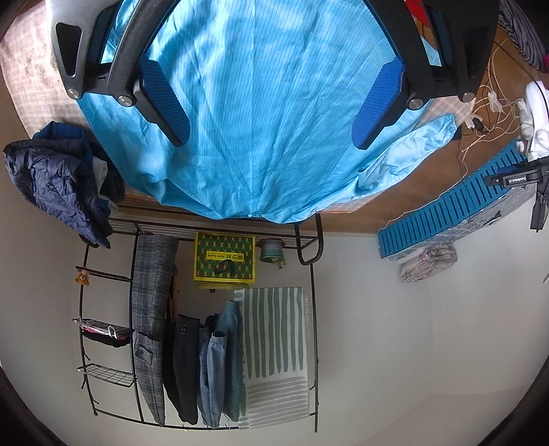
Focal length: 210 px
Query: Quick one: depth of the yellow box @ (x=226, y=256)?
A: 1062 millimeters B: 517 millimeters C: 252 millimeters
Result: A
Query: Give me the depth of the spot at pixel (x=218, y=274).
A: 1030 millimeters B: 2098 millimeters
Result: A
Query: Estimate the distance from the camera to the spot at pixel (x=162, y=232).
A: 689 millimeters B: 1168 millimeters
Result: B
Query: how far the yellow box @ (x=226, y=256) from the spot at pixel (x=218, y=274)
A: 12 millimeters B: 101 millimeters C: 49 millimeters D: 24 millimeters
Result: B
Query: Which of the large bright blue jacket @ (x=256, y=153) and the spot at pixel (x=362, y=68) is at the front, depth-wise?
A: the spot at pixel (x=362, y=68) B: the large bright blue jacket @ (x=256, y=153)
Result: A
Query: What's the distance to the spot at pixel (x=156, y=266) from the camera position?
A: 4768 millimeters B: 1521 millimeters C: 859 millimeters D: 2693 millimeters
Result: C
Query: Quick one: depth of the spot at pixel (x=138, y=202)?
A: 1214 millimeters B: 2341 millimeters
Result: A
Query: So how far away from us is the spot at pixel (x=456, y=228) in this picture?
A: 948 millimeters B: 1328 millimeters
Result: B
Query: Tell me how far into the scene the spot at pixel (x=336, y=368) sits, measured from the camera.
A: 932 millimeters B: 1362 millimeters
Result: B
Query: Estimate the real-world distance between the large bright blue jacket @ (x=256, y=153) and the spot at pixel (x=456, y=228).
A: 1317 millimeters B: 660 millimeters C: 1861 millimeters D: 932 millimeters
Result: C
